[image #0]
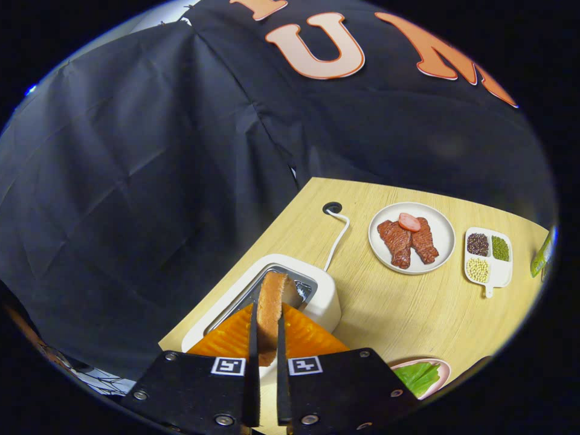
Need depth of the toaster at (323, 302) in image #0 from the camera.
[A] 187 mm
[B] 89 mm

A

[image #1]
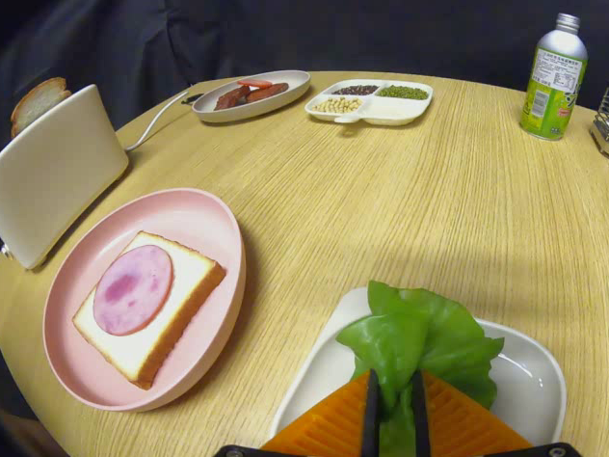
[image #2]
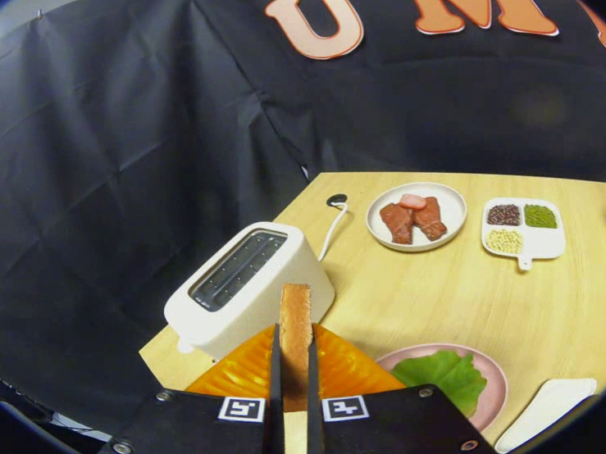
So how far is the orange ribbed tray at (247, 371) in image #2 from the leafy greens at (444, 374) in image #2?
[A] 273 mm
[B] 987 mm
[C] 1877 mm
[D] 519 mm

A

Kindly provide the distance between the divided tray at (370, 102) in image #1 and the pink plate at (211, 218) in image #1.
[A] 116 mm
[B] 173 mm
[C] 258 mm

C

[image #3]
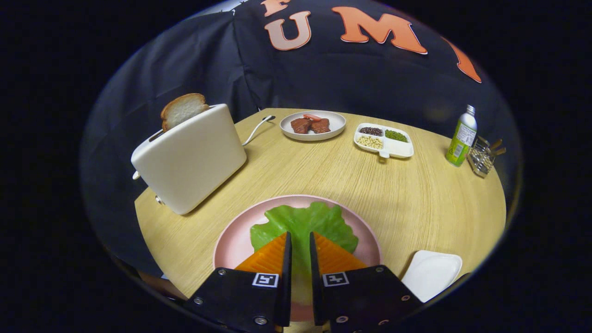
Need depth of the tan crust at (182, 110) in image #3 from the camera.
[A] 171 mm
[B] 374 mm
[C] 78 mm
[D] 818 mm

A

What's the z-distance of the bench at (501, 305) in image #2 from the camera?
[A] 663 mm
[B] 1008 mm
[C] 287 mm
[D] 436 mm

C

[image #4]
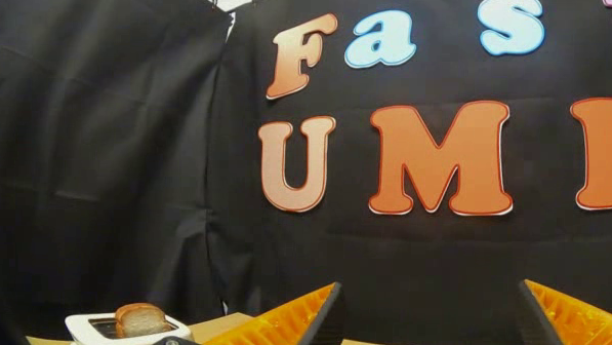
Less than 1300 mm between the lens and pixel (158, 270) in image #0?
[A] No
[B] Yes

B

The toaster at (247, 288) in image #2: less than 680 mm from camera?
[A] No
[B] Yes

B

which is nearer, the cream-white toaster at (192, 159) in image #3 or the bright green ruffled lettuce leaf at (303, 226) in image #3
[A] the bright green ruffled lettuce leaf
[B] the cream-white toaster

A

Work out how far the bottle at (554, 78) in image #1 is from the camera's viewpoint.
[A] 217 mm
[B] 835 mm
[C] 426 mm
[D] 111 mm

A

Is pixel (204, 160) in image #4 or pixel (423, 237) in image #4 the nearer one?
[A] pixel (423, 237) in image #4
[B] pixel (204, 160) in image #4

A

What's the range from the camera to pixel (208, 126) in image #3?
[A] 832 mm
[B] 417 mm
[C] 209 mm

C

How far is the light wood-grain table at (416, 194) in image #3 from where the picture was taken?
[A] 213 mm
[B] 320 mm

A

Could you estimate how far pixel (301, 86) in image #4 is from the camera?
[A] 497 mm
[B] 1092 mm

B

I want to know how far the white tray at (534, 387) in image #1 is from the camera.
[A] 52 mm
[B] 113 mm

B

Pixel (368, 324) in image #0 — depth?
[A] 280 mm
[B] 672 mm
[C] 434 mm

A

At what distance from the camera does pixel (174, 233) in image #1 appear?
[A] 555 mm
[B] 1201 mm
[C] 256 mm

C

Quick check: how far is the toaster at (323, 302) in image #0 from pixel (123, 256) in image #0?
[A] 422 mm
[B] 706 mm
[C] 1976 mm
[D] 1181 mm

B

